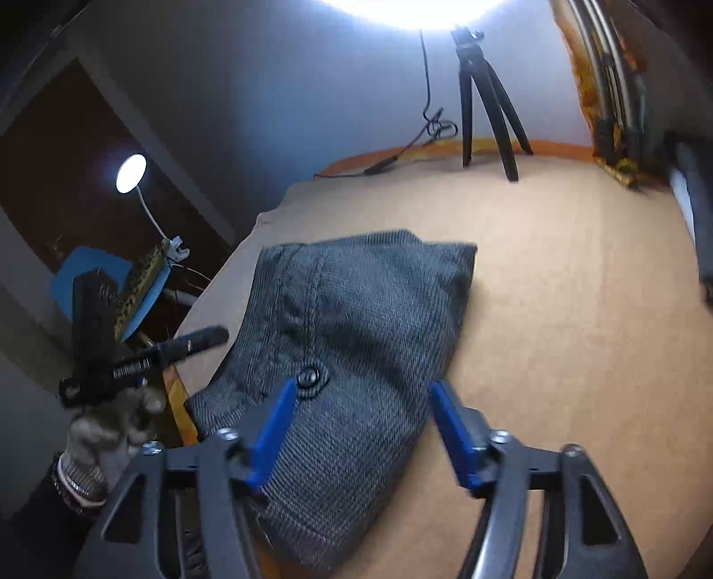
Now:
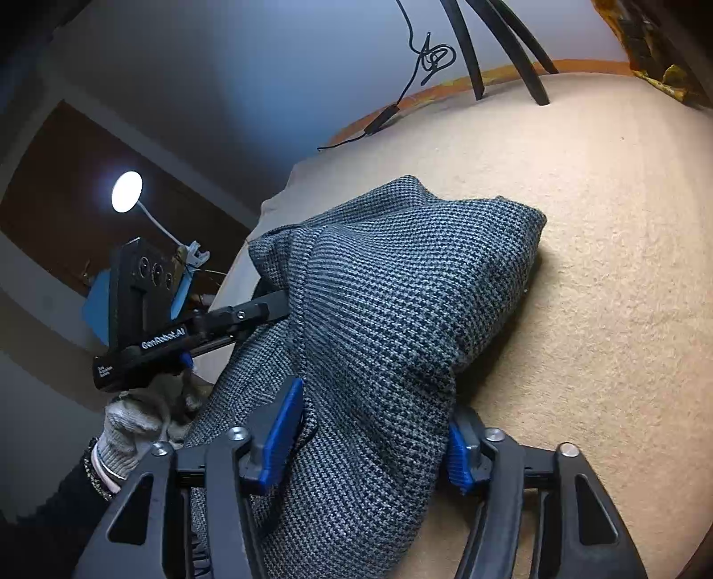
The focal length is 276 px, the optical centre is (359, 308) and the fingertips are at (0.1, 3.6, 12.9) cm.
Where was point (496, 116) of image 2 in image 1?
[477, 184]
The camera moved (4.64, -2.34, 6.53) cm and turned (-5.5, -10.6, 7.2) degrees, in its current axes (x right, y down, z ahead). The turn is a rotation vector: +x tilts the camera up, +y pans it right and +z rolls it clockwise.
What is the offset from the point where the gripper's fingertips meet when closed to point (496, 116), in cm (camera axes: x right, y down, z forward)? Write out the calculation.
Match in image 1: (477, 184)
Lens distortion: too large to triangulate
Depth by eye ≈ 18.3 cm
Right of the camera ≈ 12.5 cm
Down from the camera ≈ -17.6 cm
From the fingertips = (right, down, depth) - fingertips = (12.5, -17.6, 18.3) - (0.1, 3.6, 12.9) = (12.4, -21.2, 5.4) cm
If I closed now, would that point be between the fingertips? no
